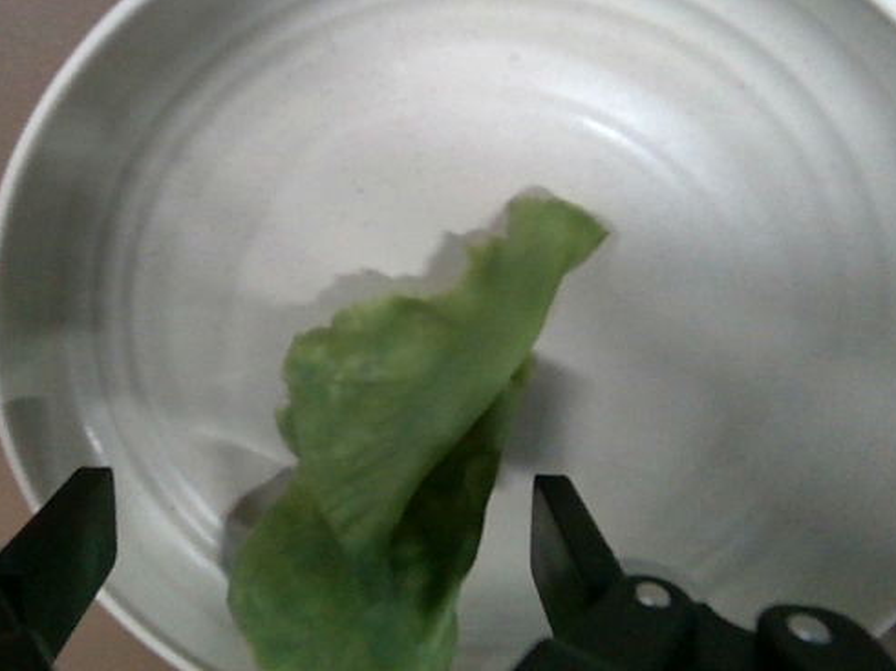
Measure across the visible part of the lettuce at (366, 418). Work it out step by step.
Real span ≈ 4.3 cm
Edges: (288, 390), (498, 466)
Span in the image = √((498 − 288)² + (466 − 390)²) = 223 px
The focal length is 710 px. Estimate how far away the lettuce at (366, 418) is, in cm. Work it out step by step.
Depth = focal length × real span ÷ span in the image = 710 × 4.3 ÷ 223 = 13.7 cm
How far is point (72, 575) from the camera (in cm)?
12.9
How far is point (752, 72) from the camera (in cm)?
12.3
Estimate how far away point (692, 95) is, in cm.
12.9
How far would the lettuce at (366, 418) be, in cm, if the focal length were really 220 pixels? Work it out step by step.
Depth = focal length × real span ÷ span in the image = 220 × 4.3 ÷ 223 = 4.2 cm
